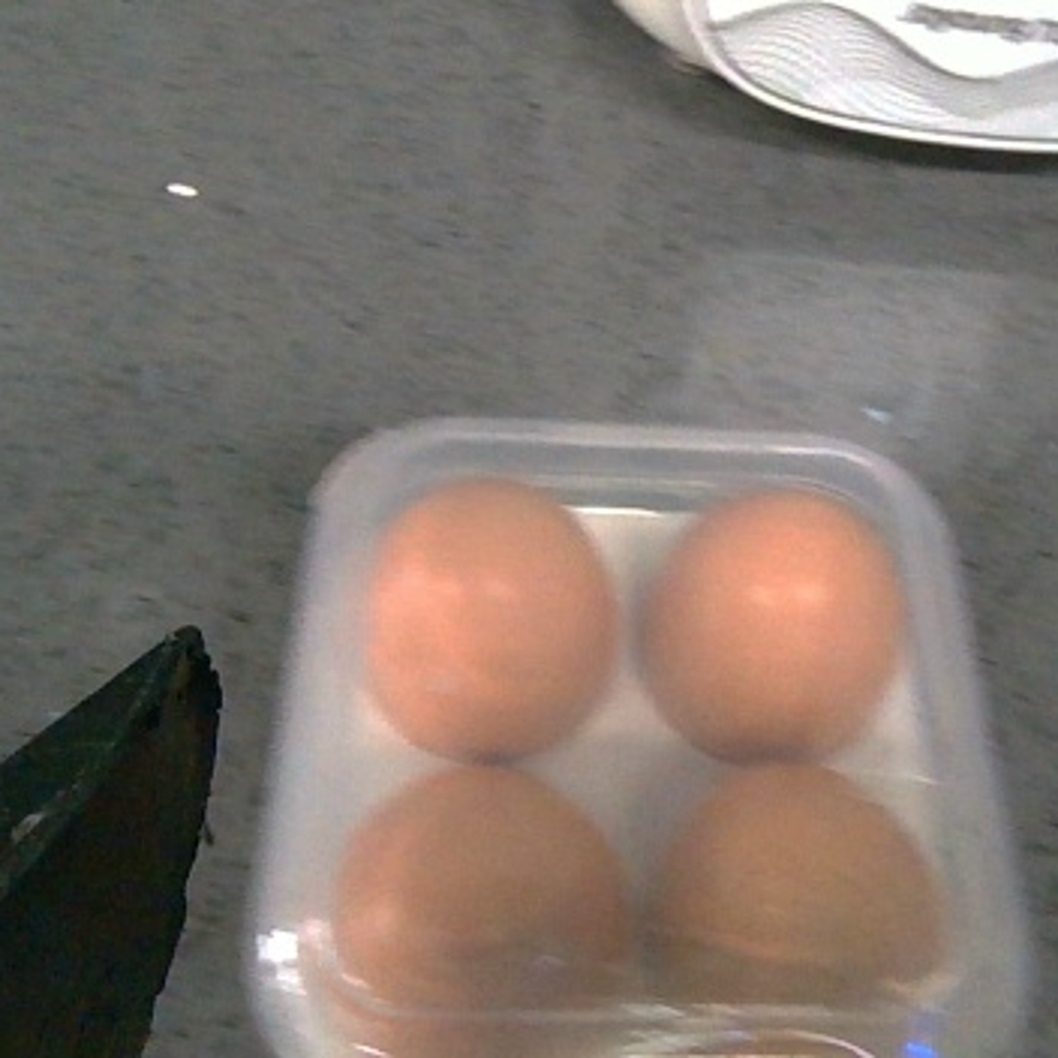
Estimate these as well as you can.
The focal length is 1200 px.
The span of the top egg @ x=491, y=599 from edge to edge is 3.7 centimeters.
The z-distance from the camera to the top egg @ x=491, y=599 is 16.8 centimeters.
